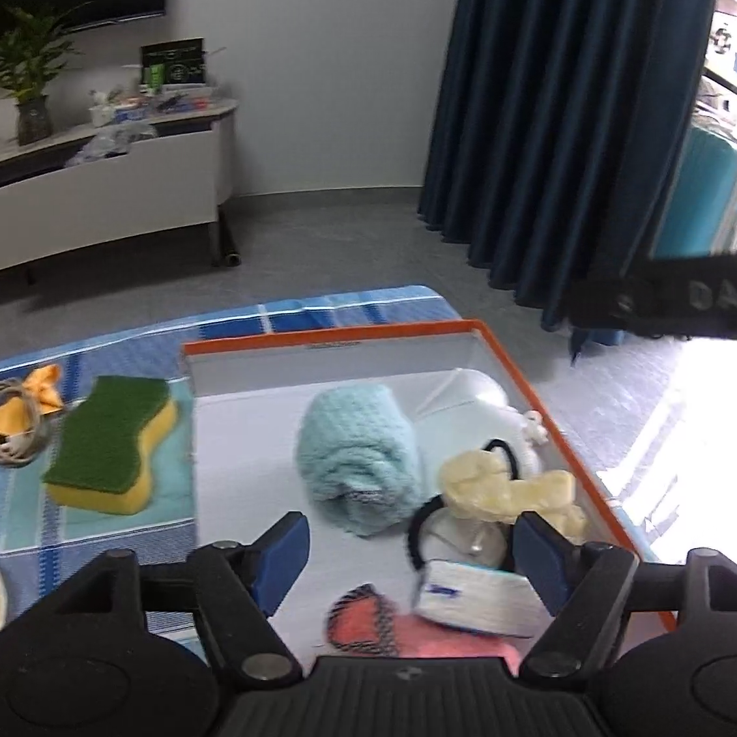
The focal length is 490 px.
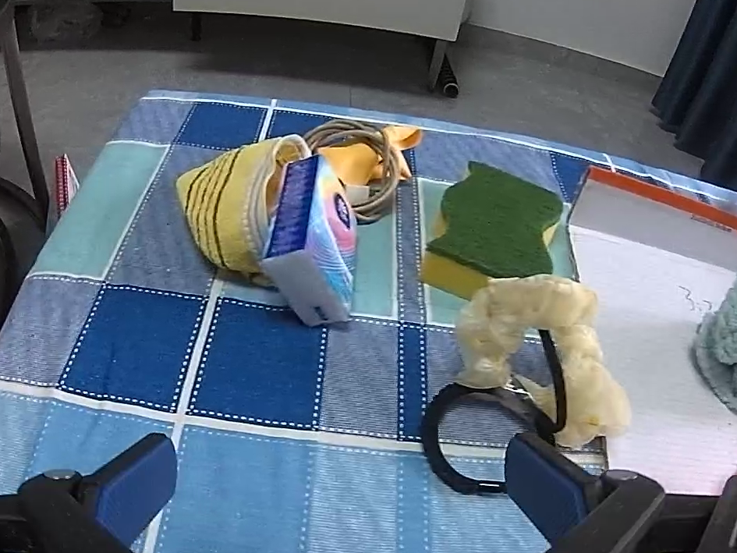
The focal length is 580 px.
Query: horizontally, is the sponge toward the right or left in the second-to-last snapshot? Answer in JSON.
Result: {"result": "left"}
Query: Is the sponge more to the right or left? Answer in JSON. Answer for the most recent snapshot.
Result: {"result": "right"}
